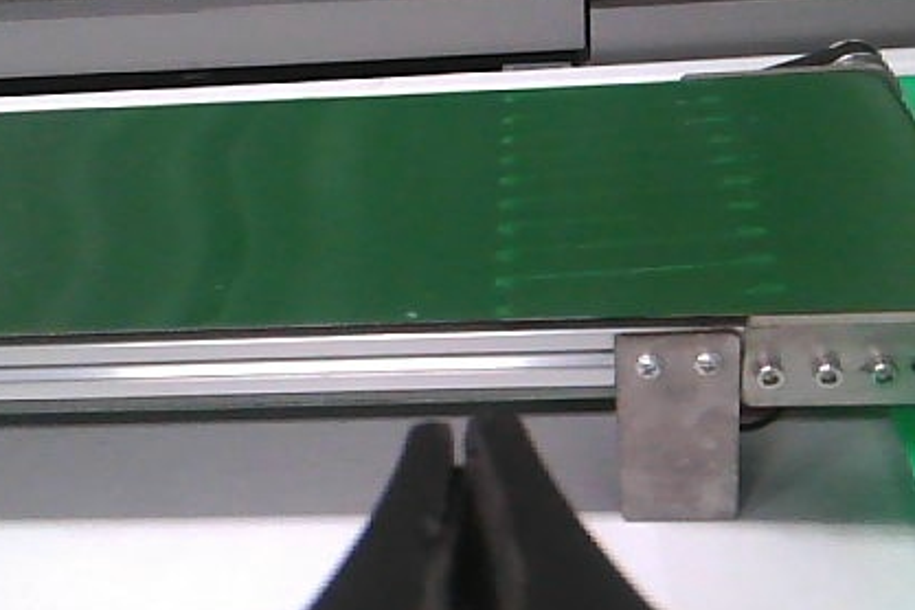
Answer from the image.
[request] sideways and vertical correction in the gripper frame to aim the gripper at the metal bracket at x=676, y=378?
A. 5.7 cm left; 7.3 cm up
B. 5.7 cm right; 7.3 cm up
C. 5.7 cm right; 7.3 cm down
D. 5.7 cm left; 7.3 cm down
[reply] C
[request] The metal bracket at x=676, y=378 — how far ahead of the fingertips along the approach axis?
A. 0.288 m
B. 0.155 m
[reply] B
